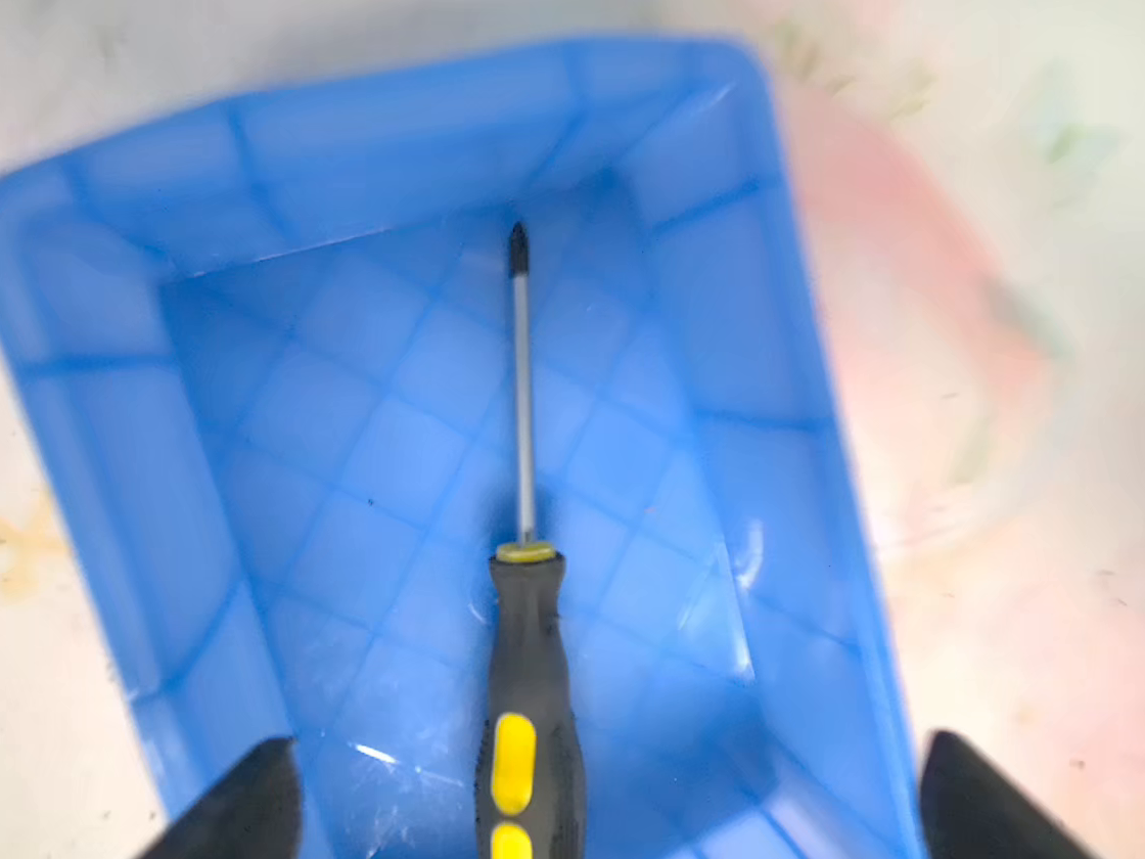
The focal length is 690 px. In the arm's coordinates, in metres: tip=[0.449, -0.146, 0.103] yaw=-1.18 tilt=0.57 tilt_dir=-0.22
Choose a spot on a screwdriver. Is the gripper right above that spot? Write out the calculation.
Screwdriver: pixel (529, 654)
Spot straight below the gripper: (485, 554)
Gap right in the picture ≈ 0.008 m
Gap up in the picture ≈ -0.022 m
Picture right, in the arm's axes = (cos(yaw), sin(yaw)) = (cos(-1.18), sin(-1.18)) = (0.381, -0.925)
Picture up, in the arm's axes = (-sin(yaw), cos(yaw)) = (0.925, 0.381)
Move = gap right × picture right + gap up × picture up = 0.008 × (0.381, -0.925) + (-0.022) × (0.925, 0.381) = (-0.017, -0.016) m
Target = tip + move = (0.449, -0.146) + (-0.017, -0.016) = (0.432, -0.162) m
Distance to move = √((-0.017)² + (-0.016)²) = 0.023 m
Lined up (within 0.02 m)? 0.023 ≥ 0.02, so no
